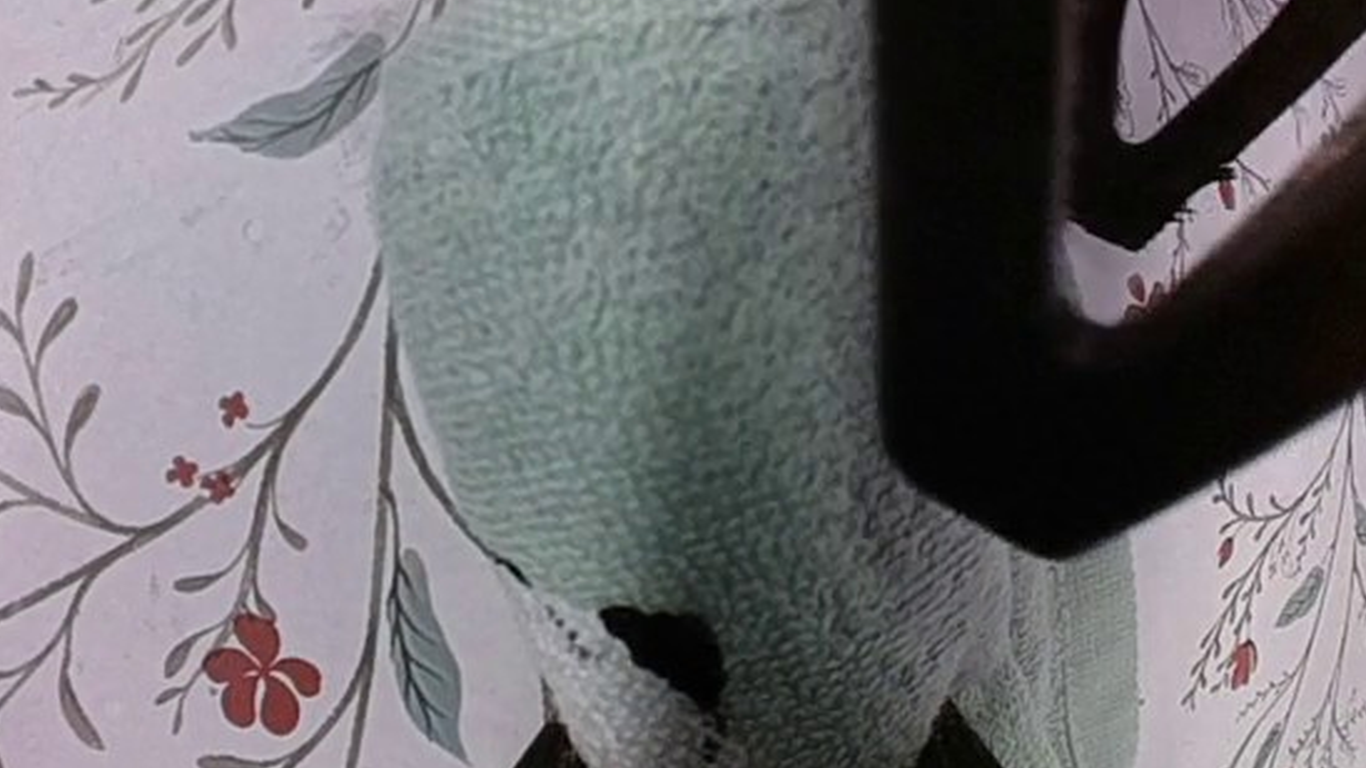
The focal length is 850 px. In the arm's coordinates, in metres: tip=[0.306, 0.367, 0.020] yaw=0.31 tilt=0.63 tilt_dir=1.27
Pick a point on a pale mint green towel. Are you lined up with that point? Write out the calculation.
Pale mint green towel: at (813, 659)
Spot straight below the gripper: (752, 728)
Offset right in the picture: about -0.007 m (as if seen from straight overhead; perspective puts the point's pixel right of the landing spot)
Offset up in the picture: about 0.021 m
Picture right, in the arm's axes = (cos(yaw), sin(yaw)) = (cos(0.31), sin(0.31)) = (0.952, 0.305)
Picture up, in the arm's axes = (-sin(yaw), cos(yaw)) = (-0.305, 0.952)
Move = offset right * picture right + offset up * picture up = -0.007 * (0.952, 0.305) + 0.021 * (-0.305, 0.952) = (-0.013, 0.018) m
New position = tip + move = (0.306, 0.367) + (-0.013, 0.018) = (0.293, 0.385) m
Distance to move = sqrt((-0.013)^2 + 0.018^2) = 0.022 m
Lined up (within 0.02 m)? 0.022 >= 0.02, so no
